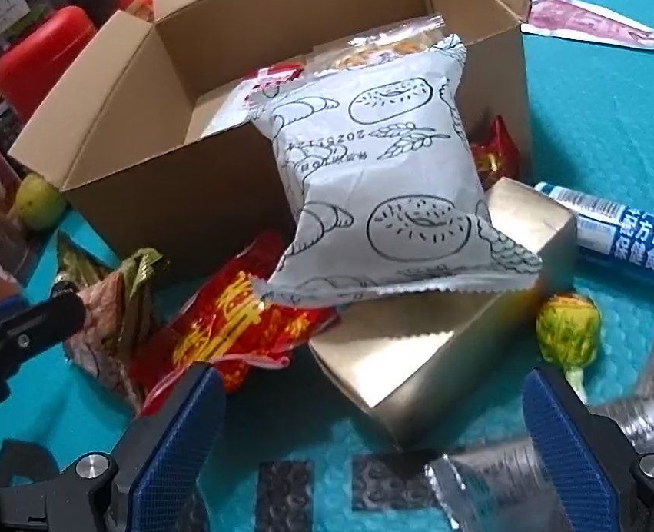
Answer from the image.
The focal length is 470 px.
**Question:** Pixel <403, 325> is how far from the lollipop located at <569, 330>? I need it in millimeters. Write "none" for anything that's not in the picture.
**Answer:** ~59 mm.

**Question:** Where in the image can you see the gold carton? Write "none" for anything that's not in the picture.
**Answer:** <446, 353>

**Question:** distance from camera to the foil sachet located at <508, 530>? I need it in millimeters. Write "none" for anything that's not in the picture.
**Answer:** ~117 mm.

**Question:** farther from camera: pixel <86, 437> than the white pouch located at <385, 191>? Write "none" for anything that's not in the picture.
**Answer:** Yes.

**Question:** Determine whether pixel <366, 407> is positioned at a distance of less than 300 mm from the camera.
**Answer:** Yes.

